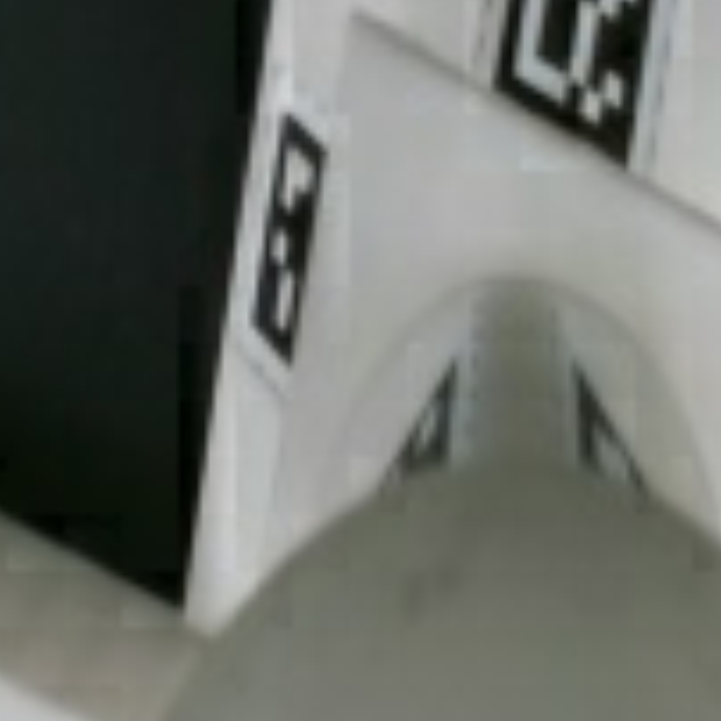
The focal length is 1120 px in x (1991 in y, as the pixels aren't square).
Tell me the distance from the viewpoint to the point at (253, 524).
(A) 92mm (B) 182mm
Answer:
B
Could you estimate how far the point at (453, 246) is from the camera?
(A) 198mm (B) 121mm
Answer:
B
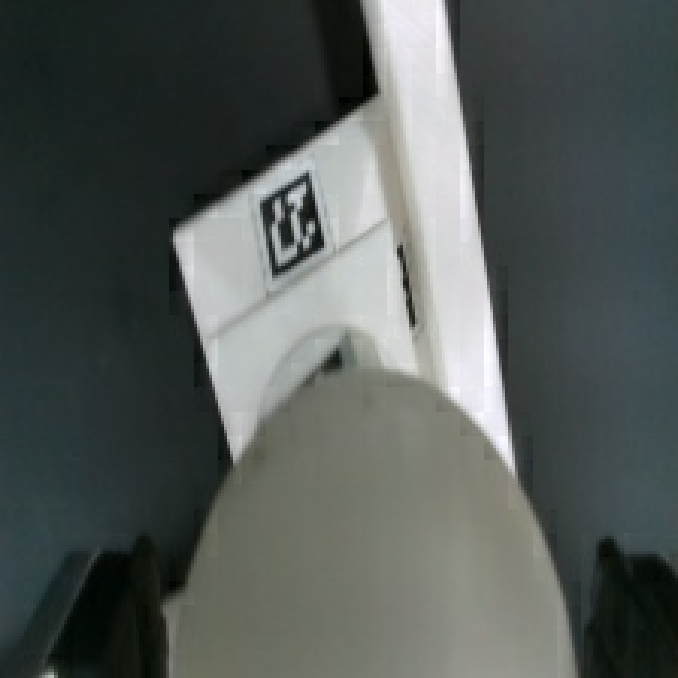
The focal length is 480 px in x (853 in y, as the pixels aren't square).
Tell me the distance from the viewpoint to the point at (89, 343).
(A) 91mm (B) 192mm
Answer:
B
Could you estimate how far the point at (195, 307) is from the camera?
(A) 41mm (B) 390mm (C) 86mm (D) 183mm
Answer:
D
